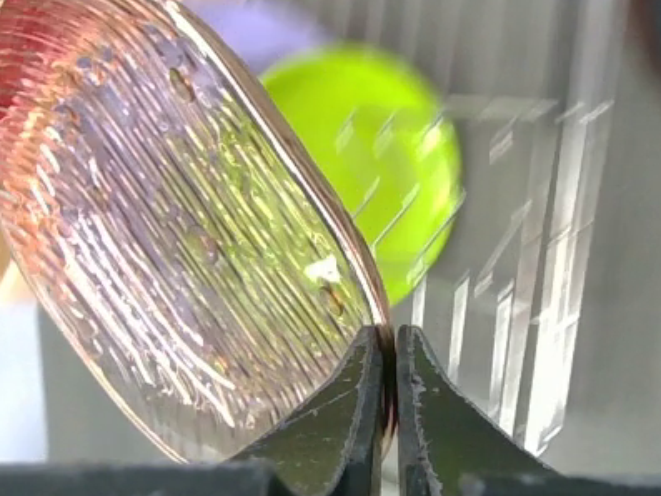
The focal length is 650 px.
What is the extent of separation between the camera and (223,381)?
0.641 feet

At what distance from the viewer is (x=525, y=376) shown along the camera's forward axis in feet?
1.218

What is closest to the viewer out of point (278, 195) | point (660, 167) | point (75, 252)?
point (278, 195)

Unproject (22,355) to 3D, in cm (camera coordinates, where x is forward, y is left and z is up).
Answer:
(93.2, 41.3, -14.5)

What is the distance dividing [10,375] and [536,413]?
77.9 centimetres

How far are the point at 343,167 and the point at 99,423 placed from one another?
53.9 centimetres

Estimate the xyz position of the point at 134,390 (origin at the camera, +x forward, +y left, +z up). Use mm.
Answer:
(211, 60, -44)

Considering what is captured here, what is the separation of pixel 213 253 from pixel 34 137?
0.064 metres

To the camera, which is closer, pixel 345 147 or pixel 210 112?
pixel 210 112

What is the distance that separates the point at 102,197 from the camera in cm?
19.4

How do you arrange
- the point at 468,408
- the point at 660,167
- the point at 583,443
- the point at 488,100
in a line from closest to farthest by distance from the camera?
the point at 468,408 → the point at 660,167 → the point at 583,443 → the point at 488,100

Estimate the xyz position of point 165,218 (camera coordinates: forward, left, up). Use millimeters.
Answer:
(186, 45, 8)

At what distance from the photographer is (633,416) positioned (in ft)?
1.082

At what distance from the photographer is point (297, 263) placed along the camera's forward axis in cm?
16.8

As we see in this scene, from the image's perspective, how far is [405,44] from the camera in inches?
16.92

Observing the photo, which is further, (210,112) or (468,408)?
(210,112)

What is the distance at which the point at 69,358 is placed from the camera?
812 millimetres

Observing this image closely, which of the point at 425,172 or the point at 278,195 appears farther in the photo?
the point at 425,172

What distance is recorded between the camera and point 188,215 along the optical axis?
0.181 metres

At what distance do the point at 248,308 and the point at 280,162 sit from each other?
4.5cm

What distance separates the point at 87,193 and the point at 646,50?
24.5cm

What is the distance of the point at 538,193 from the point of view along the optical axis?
36.3 centimetres

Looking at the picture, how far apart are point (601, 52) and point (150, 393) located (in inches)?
10.98
